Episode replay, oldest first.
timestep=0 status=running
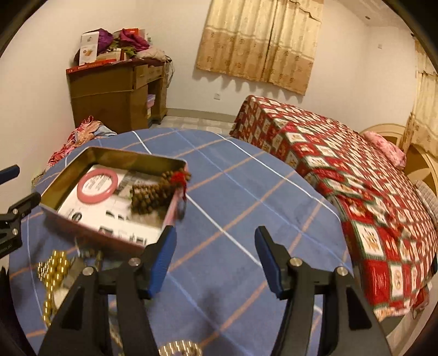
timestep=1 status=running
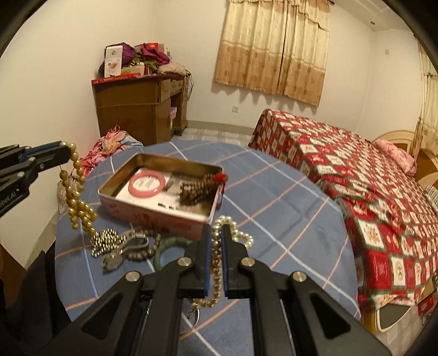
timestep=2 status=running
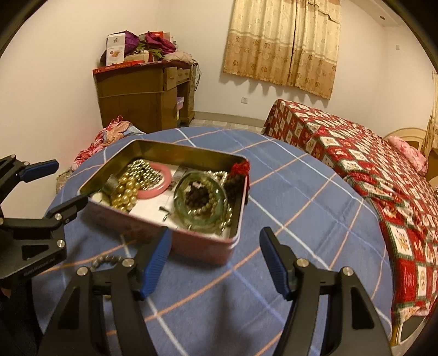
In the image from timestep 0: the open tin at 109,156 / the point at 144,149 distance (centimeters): 9.0
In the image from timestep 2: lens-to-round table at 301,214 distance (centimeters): 23.2
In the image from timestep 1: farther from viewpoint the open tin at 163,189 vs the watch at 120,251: open tin
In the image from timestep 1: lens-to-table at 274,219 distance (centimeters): 30.0
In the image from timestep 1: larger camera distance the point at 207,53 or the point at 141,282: point at 207,53
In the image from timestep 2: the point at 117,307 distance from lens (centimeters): 4.3
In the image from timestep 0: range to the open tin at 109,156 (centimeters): 25.9
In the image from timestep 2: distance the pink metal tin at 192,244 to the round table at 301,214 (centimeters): 17.7
